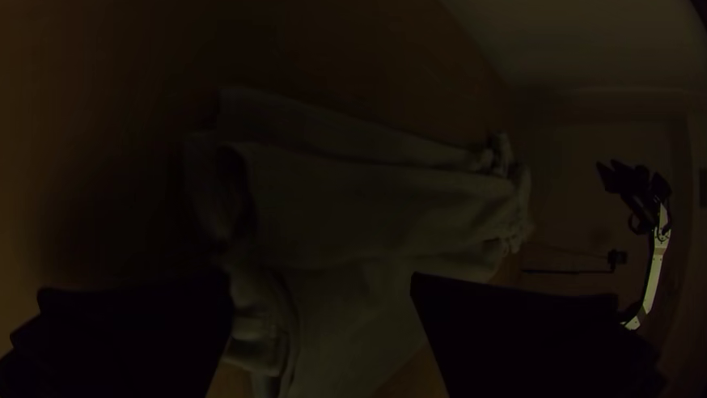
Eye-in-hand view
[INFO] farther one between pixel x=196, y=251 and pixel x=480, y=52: Pixel x=480, y=52.
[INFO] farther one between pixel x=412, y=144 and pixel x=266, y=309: Pixel x=412, y=144.
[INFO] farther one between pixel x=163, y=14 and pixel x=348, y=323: Pixel x=348, y=323.
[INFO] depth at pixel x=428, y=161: 230 mm.
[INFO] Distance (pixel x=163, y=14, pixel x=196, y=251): 103 mm.
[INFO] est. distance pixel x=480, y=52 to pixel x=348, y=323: 626 mm.
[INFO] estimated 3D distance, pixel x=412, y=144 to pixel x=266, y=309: 161 mm.
